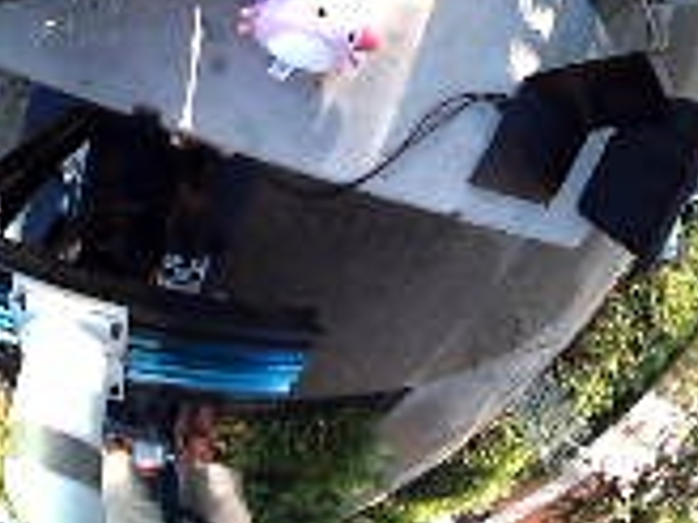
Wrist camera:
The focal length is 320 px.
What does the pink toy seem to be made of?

Soft plush fabric

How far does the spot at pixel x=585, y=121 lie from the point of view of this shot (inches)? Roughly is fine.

24

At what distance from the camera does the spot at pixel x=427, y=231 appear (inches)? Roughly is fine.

55

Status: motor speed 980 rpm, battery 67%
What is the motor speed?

980 rpm

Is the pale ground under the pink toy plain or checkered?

Plain

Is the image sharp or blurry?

Blurry

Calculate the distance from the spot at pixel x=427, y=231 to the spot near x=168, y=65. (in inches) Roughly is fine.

48

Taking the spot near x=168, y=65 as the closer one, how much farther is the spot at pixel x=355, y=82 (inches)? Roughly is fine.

4

